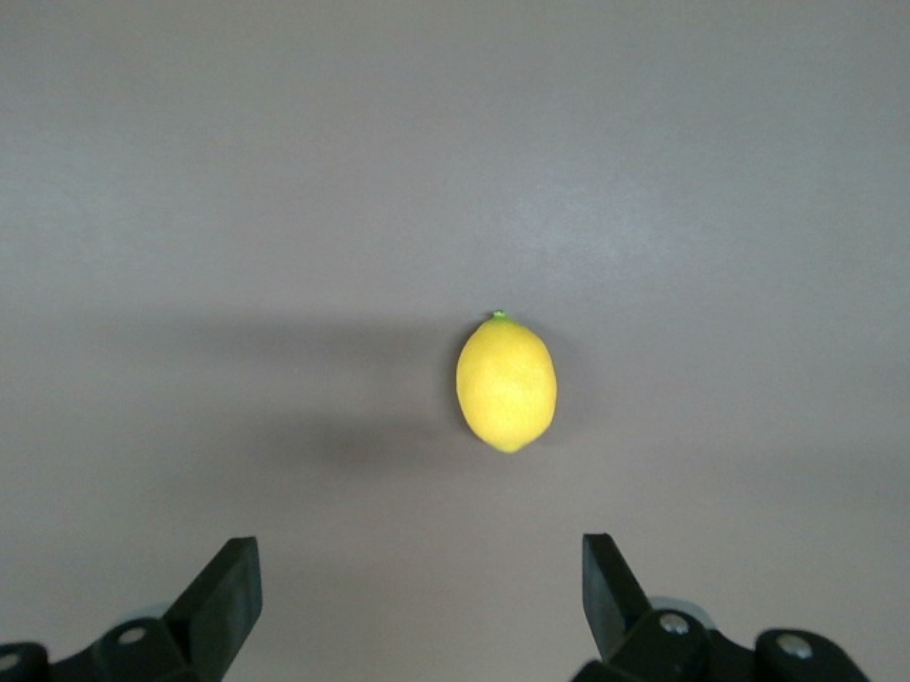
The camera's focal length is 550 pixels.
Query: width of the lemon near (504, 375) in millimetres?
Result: 74 millimetres.
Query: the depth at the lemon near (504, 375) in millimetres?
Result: 337 millimetres.
